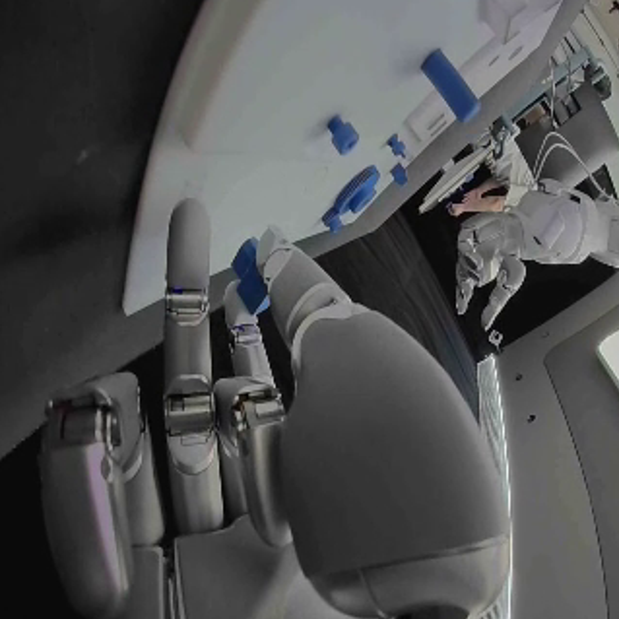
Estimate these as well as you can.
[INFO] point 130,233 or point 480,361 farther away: Point 480,361.
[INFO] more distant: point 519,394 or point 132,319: Point 519,394.
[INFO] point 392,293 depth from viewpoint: 1.5m.
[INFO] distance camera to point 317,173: 0.2m.
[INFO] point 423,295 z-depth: 2.0m.
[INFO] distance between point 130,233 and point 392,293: 1.5m.
